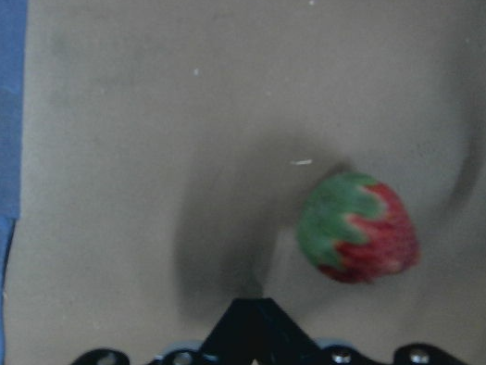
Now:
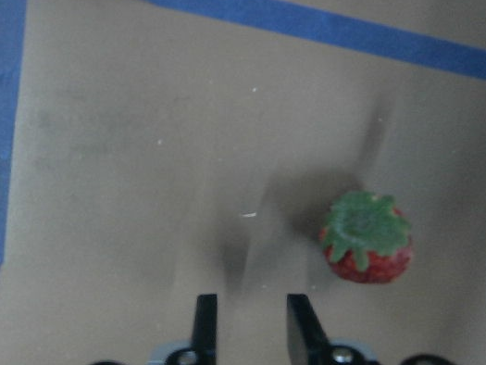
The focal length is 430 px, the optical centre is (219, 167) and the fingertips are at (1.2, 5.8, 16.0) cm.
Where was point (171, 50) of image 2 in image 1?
out of view
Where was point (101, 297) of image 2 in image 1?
[132, 260]
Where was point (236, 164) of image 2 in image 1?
[288, 99]
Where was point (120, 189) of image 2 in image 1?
[151, 131]
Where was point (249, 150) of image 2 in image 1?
[304, 81]
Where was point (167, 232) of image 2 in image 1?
[204, 182]
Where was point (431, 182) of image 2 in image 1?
out of view
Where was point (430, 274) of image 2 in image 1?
out of view
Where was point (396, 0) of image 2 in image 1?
out of view
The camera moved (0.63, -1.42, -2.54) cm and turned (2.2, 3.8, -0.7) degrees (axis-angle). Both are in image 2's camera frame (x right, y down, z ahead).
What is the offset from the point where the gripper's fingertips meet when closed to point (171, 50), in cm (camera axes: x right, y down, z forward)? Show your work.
In image 1: out of view, so can't triangulate
Depth ≈ 14.1 cm
Right of the camera = (x − centre x) × depth ÷ focal length = (171 − 219) × 14.1 ÷ 430 = -1.6 cm
Down from the camera = (y − centre y) × depth ÷ focal length = (50 − 167) × 14.1 ÷ 430 = -3.8 cm
From the fingertips = (right, down, depth) − fingertips = (-1.6, -3.8, 14.1) − (1.2, 5.8, 16.0) = (-2.8, -9.6, -1.9) cm
Between the fingers? no
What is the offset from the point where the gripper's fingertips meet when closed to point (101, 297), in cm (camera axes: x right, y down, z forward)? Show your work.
In image 1: (132, 260)
Lens distortion: small
With the camera's turn undone = (132, 260) rotated by (-2.2, -3.8, 0.7) degrees = (100, 278)
Shift in y = 278 − 297 = -19 px
Pixels from centre = 278 − 167 = 111 px
Depth = (focal length × move down − pixels from centre × move ahead) ÷ shift = (430 × (-1.42) − 111 × (-2.54)) ÷ (-19) = (-610.6 − (-281.94)) ÷ (-19) = -328.66 ÷ (-19) = 17.3 cm
Right of the camera = (x − centre x) × depth ÷ focal length = (101 − 219) × 17.3 ÷ 430 = -4.7 cm
Down from the camera = (y − centre y) × depth ÷ focal length = (297 − 167) × 17.3 ÷ 430 = 5.2 cm
From the fingertips = (right, down, depth) − fingertips = (-4.7, 5.2, 17.3) − (1.2, 5.8, 16.0) = (-5.9, -0.6, 1.3) cm
Between the fingers? no
